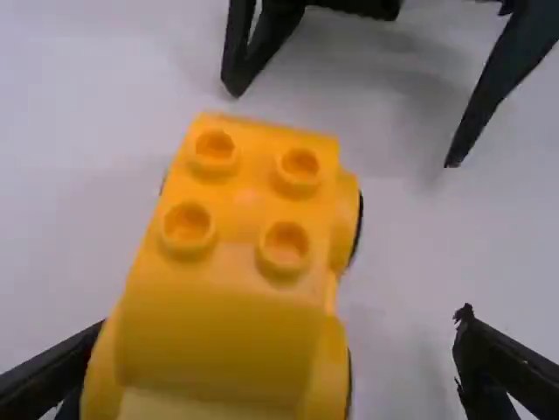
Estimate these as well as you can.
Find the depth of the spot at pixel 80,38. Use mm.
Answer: 169 millimeters
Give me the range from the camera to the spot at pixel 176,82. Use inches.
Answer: 6.3 inches
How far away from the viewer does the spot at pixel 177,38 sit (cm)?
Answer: 17.6 centimeters
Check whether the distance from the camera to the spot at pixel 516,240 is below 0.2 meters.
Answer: yes
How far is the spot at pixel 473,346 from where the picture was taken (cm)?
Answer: 8.5 centimeters
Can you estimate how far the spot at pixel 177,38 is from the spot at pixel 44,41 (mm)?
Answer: 63 millimeters
